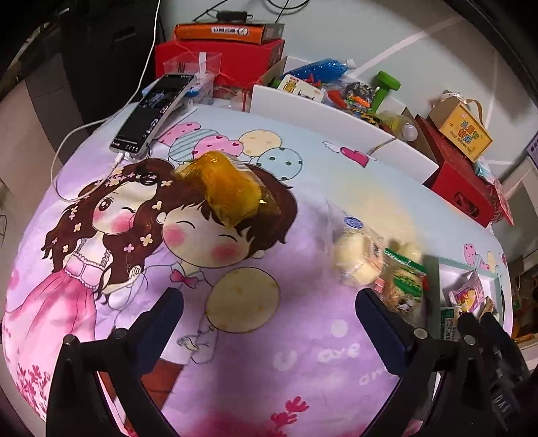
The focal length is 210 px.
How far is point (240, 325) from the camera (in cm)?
16.7
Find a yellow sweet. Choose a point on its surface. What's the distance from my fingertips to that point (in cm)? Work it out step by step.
Where the fingertips would meet: at (267, 285), depth ≈ 13.1 cm
Yellow sweet: at (234, 192), depth ≈ 18.8 cm
Forward = object depth − fingertip depth = 18.8 − 13.1 = 5.7 cm
Right of the fingertips ≈ -3.1 cm
Down from the fingertips ≈ -7.1 cm
Total distance = √(forward² + right² + down²) = √(5.7² + (-3.1)² + (-7.1)²) = 9.6 cm
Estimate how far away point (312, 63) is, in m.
0.42
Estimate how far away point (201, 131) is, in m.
0.27
